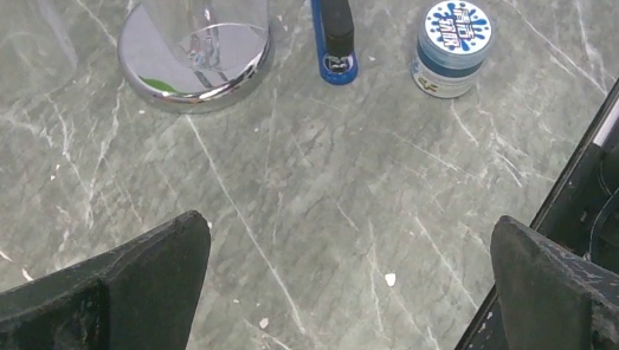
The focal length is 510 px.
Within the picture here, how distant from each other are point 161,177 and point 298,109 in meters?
0.136

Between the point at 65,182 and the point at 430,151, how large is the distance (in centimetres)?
32.2

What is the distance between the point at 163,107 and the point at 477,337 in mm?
340

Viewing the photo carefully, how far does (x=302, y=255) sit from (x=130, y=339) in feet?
1.079

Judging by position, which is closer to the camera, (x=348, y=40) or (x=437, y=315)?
(x=437, y=315)

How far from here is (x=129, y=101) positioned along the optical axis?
49.7cm

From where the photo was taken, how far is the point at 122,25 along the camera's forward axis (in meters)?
0.531

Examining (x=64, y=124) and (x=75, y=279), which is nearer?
(x=75, y=279)

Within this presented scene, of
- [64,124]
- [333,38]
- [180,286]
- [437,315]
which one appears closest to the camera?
[180,286]

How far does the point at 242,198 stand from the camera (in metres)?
0.454

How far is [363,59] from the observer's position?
0.502 metres

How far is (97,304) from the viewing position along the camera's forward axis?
9.3cm

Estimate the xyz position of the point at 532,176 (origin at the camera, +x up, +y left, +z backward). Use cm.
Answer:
(-0.2, -20.3, -44.6)

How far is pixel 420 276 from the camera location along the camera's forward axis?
418mm

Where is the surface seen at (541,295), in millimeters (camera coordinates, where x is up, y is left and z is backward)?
(-25, -48, -102)

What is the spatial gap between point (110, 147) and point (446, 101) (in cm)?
31.2

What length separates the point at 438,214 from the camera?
437 mm

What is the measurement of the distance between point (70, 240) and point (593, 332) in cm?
44.4

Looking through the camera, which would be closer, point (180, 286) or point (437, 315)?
point (180, 286)

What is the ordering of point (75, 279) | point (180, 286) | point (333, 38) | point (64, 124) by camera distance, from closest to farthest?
point (75, 279) < point (180, 286) < point (333, 38) < point (64, 124)

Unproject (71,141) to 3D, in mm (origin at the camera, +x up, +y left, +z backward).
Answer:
(31, 211, -484)

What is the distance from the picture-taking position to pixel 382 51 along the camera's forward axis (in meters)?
0.505

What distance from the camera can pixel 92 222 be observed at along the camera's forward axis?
0.454 metres
